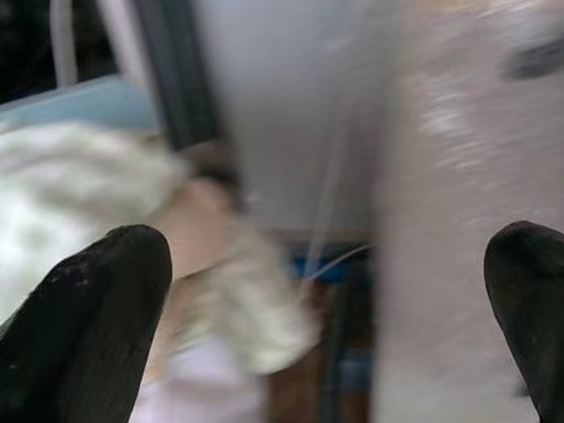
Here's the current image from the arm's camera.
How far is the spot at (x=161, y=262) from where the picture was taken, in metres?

0.104

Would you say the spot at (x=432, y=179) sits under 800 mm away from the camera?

yes

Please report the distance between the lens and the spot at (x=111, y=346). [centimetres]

7.4

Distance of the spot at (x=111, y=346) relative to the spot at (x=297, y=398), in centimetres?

90.3

